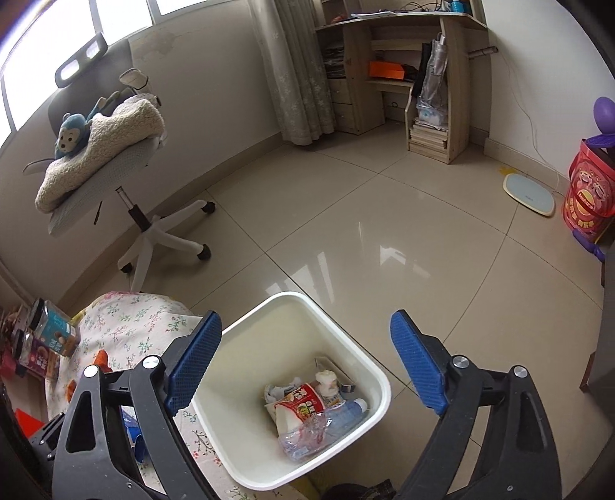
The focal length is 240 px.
camera depth of the crushed plastic bottle at [323, 427]:
31.0 cm
the surface at [351, 87] ↔ the red-and-white snack bag at [296, 408] distance:
141.9 cm
the surface at [280, 70] / the crushed plastic bottle at [323, 427] distance:
133.3 cm
the surface at [153, 193] camera distance:
110.5 cm
distance from the surface at [117, 254] to the surface at [153, 193]:
43.9 cm
the red-and-white snack bag at [296, 408] camera distance:
35.8 cm
foreground pick, the surface at [351, 87] vs the surface at [280, 70]:
the surface at [280, 70]
